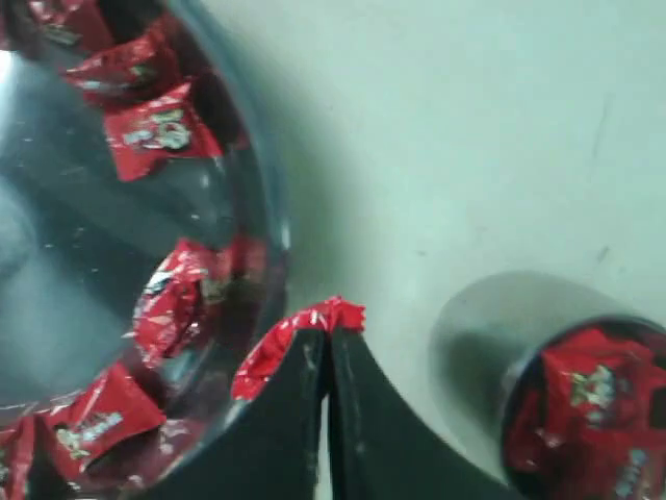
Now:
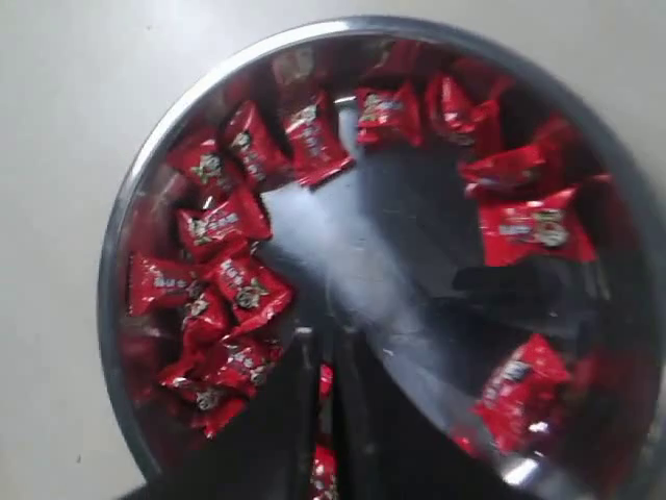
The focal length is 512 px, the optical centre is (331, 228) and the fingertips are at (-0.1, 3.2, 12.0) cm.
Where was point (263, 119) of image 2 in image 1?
out of view
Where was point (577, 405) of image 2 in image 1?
[226, 292]
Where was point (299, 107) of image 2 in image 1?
out of view
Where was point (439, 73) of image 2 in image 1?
out of view
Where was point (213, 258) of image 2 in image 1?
out of view
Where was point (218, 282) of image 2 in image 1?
out of view
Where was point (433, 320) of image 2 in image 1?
[71, 254]
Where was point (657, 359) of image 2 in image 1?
[268, 229]
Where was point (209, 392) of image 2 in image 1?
out of view
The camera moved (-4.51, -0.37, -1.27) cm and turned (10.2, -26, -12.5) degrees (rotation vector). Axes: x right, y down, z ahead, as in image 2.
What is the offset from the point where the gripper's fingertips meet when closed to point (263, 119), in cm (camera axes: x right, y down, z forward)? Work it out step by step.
Same point in image 1: out of view, so can't triangulate
Depth by eye ≈ 24.5 cm
Right of the camera = (x − centre x) × depth ÷ focal length = (263 − 331) × 24.5 ÷ 512 = -3.3 cm
Down from the camera = (y − centre y) × depth ÷ focal length = (119 − 228) × 24.5 ÷ 512 = -5.2 cm
From the fingertips = (right, down, depth) − fingertips = (-3.3, -5.2, 24.5) − (-0.1, 3.2, 12.0) = (-3.2, -8.4, 12.5) cm
If I closed now, would that point be between the fingertips? no
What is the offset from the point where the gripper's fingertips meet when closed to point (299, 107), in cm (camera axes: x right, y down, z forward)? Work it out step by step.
Same point in image 1: out of view, so can't triangulate
Depth by eye ≈ 24.2 cm
Right of the camera = (x − centre x) × depth ÷ focal length = (299 − 331) × 24.2 ÷ 512 = -1.5 cm
Down from the camera = (y − centre y) × depth ÷ focal length = (107 − 228) × 24.2 ÷ 512 = -5.7 cm
From the fingertips = (right, down, depth) − fingertips = (-1.5, -5.7, 24.2) − (-0.1, 3.2, 12.0) = (-1.4, -8.9, 12.2) cm
If I closed now, would that point be between the fingertips? no
